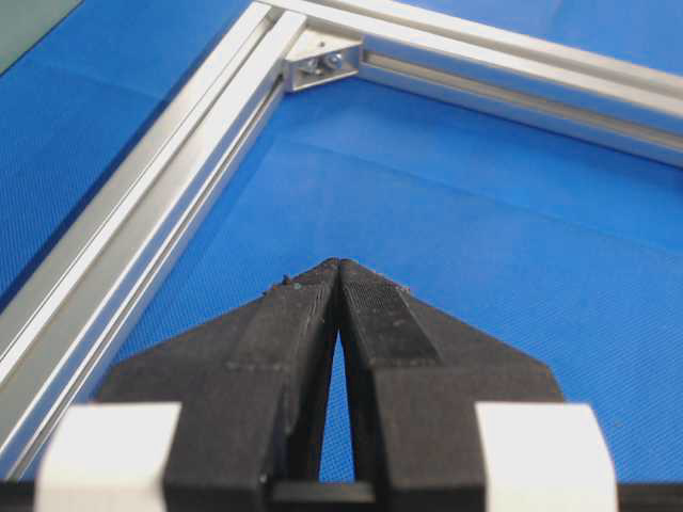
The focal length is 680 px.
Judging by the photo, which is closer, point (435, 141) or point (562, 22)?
point (435, 141)

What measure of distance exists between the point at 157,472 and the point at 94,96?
11.78 inches

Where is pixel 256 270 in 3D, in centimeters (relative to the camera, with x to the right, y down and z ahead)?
(-2.9, 0.7, 26.8)

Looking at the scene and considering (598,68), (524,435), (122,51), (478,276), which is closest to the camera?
(524,435)

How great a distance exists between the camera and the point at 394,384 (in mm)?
74

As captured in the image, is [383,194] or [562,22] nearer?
[383,194]

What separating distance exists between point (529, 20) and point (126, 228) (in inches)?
10.54

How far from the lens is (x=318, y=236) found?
28.0 cm

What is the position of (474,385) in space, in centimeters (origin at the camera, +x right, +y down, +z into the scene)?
(1.6, 1.4, 7.3)

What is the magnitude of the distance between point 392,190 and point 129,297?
0.122 m

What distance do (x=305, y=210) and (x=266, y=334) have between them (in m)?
0.199

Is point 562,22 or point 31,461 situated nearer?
point 31,461

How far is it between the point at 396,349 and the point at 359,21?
10.49 inches

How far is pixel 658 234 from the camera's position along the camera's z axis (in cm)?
29.3

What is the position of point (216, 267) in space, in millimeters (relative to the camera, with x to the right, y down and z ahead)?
(-45, 6, 268)

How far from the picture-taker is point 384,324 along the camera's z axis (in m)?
0.097

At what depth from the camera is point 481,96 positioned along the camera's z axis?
0.324m

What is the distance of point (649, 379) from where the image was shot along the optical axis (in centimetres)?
24.7

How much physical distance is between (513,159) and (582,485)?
26.9 centimetres

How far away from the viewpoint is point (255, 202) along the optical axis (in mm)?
290

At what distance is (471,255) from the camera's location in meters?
0.278

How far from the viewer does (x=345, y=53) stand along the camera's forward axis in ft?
1.057

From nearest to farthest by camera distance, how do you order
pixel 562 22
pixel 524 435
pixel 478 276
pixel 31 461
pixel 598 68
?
pixel 524 435 → pixel 31 461 → pixel 478 276 → pixel 598 68 → pixel 562 22
